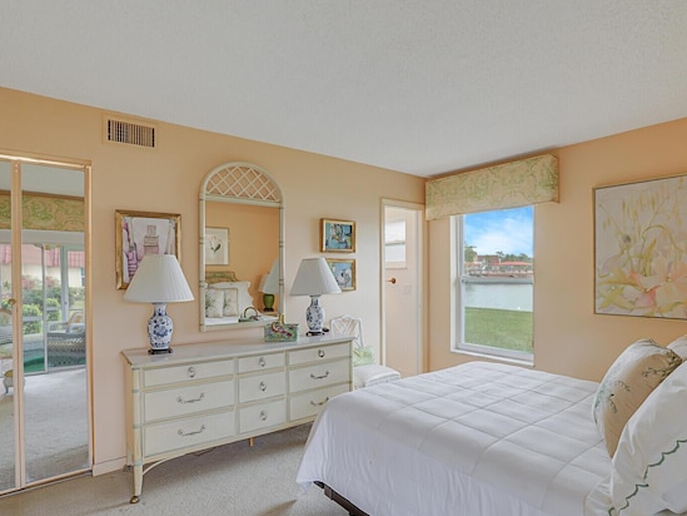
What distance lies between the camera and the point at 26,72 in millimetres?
2179

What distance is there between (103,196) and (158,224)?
387 mm

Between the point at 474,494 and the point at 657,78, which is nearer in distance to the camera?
the point at 474,494

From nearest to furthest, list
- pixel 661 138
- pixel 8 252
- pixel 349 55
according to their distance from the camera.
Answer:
pixel 349 55
pixel 8 252
pixel 661 138

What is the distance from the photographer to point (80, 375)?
8.59 ft

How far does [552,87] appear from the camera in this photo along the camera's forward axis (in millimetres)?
2386

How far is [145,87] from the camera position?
2.37 metres

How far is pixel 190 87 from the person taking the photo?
2381mm

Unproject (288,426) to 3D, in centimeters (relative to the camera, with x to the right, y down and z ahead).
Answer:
(-40, 123, 293)

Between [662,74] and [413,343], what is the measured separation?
327cm

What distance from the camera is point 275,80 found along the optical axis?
2304 mm

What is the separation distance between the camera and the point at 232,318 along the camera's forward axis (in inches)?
126

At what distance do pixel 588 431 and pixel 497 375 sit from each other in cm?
92

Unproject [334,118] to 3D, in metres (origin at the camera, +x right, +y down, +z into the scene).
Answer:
(-0.06, -0.99, 2.87)

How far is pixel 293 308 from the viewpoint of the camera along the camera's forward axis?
3576mm

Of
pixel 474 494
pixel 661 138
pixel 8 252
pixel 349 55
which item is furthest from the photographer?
pixel 661 138

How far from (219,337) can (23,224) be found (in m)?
1.48

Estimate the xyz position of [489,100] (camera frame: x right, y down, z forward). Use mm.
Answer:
(930, -999, 2573)

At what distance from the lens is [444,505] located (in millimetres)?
1576

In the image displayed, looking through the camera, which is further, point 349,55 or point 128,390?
point 128,390

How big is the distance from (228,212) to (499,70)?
84.5 inches

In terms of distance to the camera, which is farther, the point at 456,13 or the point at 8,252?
the point at 8,252

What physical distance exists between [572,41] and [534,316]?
2.47 meters
